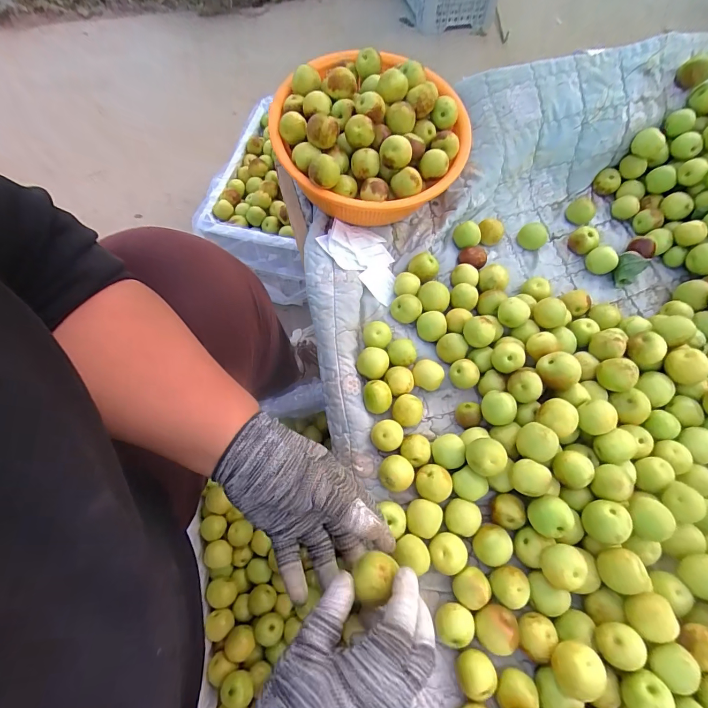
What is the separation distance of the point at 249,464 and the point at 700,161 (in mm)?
716

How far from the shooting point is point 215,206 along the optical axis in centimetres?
79.1

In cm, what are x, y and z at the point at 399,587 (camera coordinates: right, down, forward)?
(3.3, 17.0, 28.3)

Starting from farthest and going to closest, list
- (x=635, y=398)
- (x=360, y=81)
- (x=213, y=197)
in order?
(x=213, y=197)
(x=360, y=81)
(x=635, y=398)

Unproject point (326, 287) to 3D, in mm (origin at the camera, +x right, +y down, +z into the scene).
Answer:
(-35, -84, 496)

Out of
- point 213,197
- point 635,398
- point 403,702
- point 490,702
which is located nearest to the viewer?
point 403,702

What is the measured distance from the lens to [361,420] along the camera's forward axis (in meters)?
0.437

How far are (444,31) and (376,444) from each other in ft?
5.744

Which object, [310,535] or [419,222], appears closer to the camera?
[310,535]

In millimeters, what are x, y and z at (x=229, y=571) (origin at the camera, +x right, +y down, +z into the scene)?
(-176, 306, 549)

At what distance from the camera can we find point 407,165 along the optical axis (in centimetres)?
49.4

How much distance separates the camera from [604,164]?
1.980 feet

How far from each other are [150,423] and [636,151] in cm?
72.8

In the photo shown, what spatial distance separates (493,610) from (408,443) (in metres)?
0.168

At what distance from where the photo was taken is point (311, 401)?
613mm

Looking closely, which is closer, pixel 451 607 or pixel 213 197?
pixel 451 607

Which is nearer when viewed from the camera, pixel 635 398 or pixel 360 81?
pixel 635 398

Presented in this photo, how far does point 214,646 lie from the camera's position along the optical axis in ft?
1.667

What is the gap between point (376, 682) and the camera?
24.5 centimetres

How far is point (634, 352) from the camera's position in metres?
0.451

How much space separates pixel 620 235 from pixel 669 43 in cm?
28.5

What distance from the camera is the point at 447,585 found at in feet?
1.270

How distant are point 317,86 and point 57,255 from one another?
418mm
